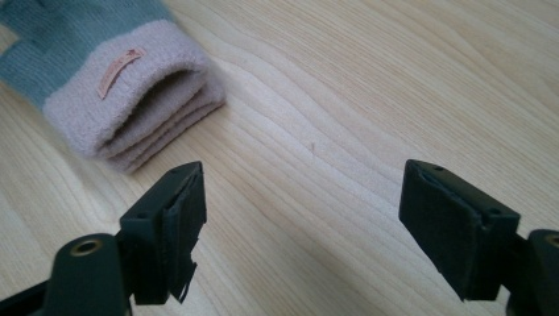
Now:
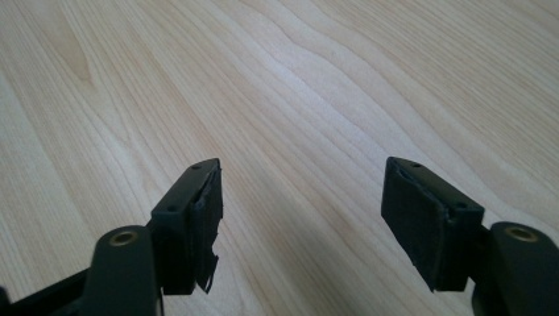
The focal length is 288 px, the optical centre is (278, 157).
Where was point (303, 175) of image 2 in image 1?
[224, 161]
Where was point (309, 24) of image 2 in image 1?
[223, 39]
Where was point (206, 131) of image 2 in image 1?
hidden
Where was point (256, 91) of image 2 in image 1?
hidden
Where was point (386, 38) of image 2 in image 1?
[288, 45]
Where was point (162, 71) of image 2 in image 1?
hidden
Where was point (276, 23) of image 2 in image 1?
[196, 40]
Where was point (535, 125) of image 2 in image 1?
[405, 102]
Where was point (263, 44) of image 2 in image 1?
hidden
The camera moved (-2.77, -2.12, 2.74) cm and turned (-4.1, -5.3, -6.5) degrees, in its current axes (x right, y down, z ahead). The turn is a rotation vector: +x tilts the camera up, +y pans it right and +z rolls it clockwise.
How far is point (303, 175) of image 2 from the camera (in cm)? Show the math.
Same point in image 1: (224, 161)
Lens distortion: small
Corrected for the turn = (224, 161) rotated by (4.1, 5.3, 6.5) degrees = (252, 136)
Shift in x = 252 − 303 = -51 px
Pixels from centre = 252 − 278 = -26 px
Depth = (focal length × move right − pixels from centre × move ahead) / shift = (288 × (-2.77) − (-26) × 2.74) / (-51) = (-797.76 − (-71.24)) / (-51) = -726.52 / (-51) = 14.2 cm
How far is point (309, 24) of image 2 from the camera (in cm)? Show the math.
Same point in image 1: (223, 39)
Lens distortion: small
Corrected for the turn = (223, 39) rotated by (4.1, 5.3, 6.5) degrees = (264, 12)
Shift in x = 264 − 309 = -45 px
Pixels from centre = 264 − 278 = -14 px
Depth = (focal length × move right − pixels from centre × move ahead) / shift = (288 × (-2.77) − (-14) × 2.74) / (-45) = (-797.76 − (-38.36)) / (-45) = -759.4 / (-45) = 16.9 cm
